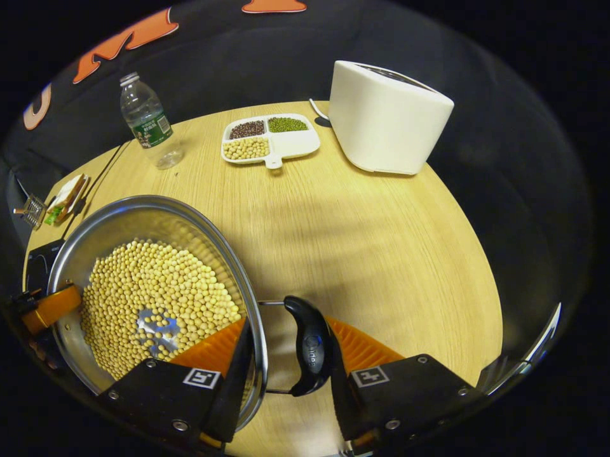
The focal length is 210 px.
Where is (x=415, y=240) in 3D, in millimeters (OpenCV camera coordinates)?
(144, 13, 246)

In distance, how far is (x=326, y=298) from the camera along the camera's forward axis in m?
0.199

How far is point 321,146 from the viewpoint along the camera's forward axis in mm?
341

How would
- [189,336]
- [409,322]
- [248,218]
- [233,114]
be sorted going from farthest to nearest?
[233,114]
[248,218]
[409,322]
[189,336]

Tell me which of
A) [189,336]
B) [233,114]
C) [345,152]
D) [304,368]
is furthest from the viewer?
[233,114]

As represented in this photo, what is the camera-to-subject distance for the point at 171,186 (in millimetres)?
282

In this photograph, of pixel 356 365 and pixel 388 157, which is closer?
pixel 356 365

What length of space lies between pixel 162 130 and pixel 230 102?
33.6 centimetres

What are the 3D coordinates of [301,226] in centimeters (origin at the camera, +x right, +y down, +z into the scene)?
(-0.4, -0.3, 24.7)

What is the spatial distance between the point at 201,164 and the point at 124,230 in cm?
20.2

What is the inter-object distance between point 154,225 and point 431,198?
0.373 metres

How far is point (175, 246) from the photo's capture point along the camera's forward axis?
0.179 meters

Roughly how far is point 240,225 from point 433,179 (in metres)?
0.340

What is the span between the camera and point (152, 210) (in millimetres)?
143

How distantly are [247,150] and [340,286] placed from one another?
261 millimetres

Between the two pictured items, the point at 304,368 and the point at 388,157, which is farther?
the point at 388,157

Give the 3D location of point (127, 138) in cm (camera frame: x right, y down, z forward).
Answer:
(-56.7, -37.1, 44.3)

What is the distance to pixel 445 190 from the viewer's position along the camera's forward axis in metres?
0.312

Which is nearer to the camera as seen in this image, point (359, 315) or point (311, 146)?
point (359, 315)

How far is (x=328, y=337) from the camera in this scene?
0.107 m

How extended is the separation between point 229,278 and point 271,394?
5.47 inches

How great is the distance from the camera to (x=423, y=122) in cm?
21.1

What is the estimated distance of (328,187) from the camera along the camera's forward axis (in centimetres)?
28.5
